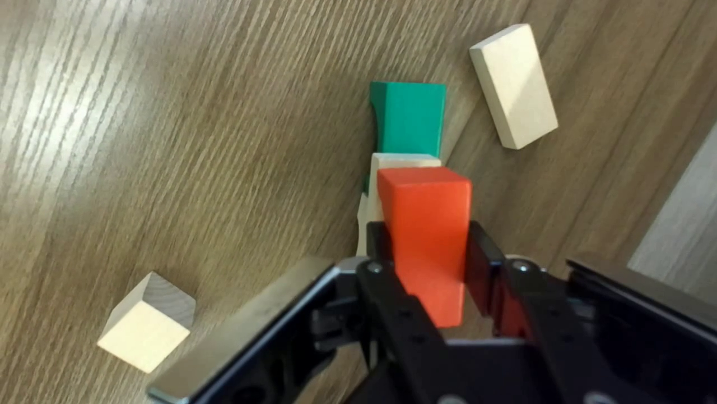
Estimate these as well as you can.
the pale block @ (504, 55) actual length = 2.4 inches
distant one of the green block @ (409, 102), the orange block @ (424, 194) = the green block
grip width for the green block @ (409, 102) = 1.2 inches
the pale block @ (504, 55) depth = 8.3 inches
